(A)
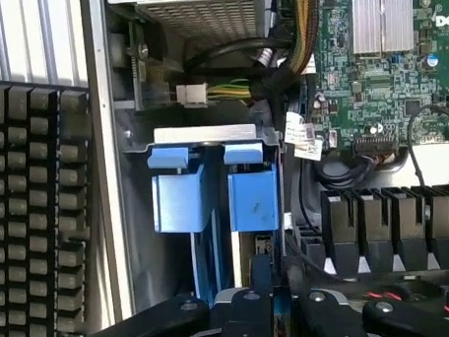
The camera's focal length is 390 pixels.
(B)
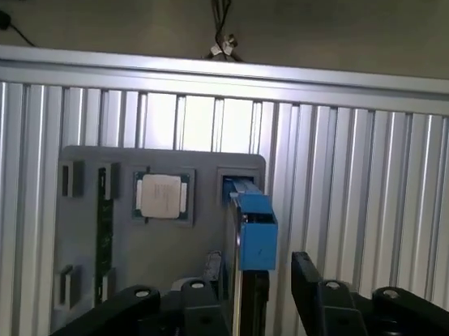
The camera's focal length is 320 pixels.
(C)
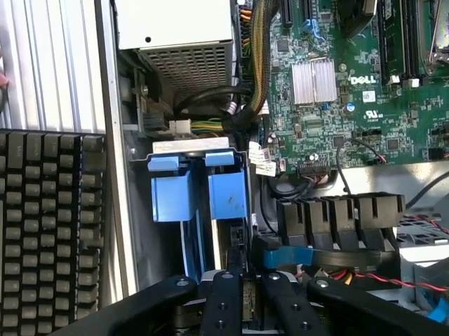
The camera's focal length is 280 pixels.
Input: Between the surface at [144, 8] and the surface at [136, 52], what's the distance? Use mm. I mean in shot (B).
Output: Approx. 159 millimeters.
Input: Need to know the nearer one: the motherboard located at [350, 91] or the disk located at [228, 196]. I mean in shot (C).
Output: The disk.
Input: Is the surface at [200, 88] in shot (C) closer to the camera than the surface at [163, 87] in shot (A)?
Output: No.
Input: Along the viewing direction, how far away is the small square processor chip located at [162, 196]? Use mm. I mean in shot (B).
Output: Approx. 311 millimeters.
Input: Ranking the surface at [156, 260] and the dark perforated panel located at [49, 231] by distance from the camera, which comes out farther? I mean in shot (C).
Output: The dark perforated panel located at [49, 231].
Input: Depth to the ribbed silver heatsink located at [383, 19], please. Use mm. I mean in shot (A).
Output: Approx. 272 millimeters.
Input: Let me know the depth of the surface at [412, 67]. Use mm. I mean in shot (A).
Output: Approx. 283 millimeters.
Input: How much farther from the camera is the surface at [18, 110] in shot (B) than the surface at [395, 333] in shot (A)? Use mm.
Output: 234 millimeters.
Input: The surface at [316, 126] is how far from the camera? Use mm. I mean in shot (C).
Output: Approx. 296 millimeters.
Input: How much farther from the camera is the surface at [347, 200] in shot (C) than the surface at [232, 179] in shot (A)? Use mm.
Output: 56 millimeters.
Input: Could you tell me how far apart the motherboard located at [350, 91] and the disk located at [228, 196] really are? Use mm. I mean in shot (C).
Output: Approx. 213 millimeters.
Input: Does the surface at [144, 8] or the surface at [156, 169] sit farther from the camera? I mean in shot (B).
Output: The surface at [144, 8].
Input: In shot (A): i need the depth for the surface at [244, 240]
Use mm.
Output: Approx. 184 millimeters.
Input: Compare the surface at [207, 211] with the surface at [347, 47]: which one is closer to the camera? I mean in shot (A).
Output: The surface at [207, 211].
